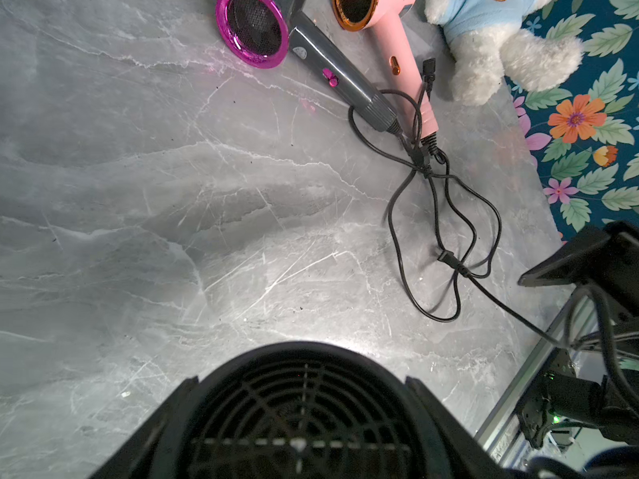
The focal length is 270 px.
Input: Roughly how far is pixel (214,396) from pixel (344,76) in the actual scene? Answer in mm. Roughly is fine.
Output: ~342 millimetres
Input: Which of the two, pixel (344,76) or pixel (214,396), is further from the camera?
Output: Pixel (344,76)
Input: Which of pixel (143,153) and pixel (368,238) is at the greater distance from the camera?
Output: Pixel (368,238)
